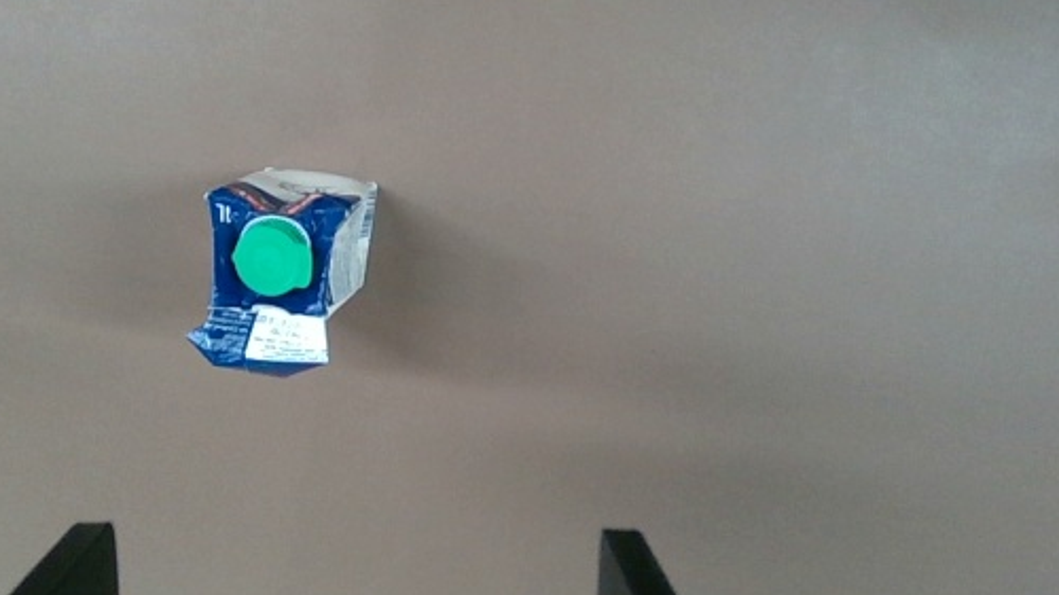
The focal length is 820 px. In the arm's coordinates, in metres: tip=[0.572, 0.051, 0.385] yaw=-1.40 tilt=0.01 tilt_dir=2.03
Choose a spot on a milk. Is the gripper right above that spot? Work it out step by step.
Milk: at (278, 276)
Going straight down, the gripper lands at: (403, 272)
Offset right in the picture ~ -0.050 m
Offset up in the picture ~ 0.027 m
Picture right, in the arm's axes = (cos(yaw), sin(yaw)) = (cos(-1.40), sin(-1.40)) = (0.170, -0.985)
Picture up, in the arm's axes = (-sin(yaw), cos(yaw)) = (0.985, 0.170)
Move = offset right * picture right + offset up * picture up = -0.050 * (0.170, -0.985) + 0.027 * (0.985, 0.170) = (0.018, 0.054) m
Target = tip + move = (0.572, 0.051) + (0.018, 0.054) = (0.590, 0.105) m
Distance to move = sqrt(0.018**2 + 0.054**2) = 0.057 m
Lined up (within 0.02 m)? 0.057 >= 0.02, so no
